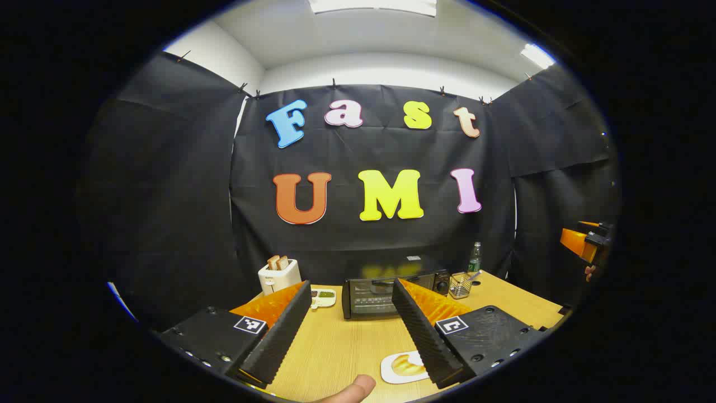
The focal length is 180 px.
Find the depth of pixel 486,145.
Roughly 83.7 centimetres.

How far away does pixel 206,224 sit from the point where this was shot?
Roughly 60.1 centimetres.

closest to cam between pixel 495,235 and pixel 353,303?
Pixel 353,303.

Now determine: pixel 391,170 or pixel 322,319, which is farther from the camera?
Pixel 391,170.

How far is pixel 272,233 from me, looking through this camera?
Roughly 82.4 centimetres.

I'd like to know the distance between pixel 353,303 and pixel 322,319.
Roughly 13.8 centimetres.

Pixel 272,233 is how far from pixel 495,235?
Roughly 124.7 centimetres.

